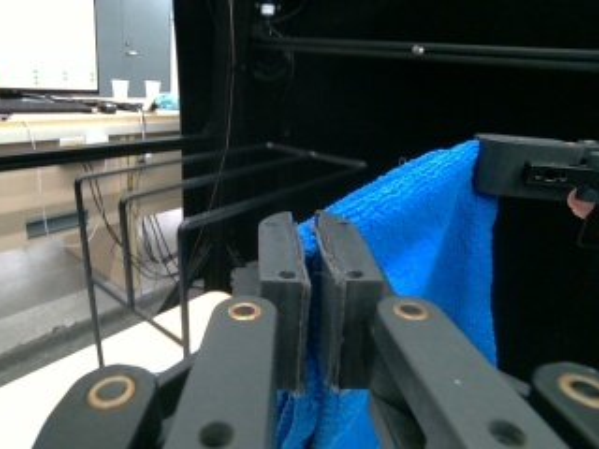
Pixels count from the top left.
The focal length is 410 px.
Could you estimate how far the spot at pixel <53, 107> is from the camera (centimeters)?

About 137.6 cm

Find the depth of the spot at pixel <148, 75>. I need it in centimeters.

About 475.8 cm

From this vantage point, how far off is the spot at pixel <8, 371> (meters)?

About 1.181 m

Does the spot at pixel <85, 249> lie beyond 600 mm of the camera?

No

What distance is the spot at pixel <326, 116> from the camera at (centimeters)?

About 134.0 cm

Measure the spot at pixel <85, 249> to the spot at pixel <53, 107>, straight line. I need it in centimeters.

About 140.3 cm

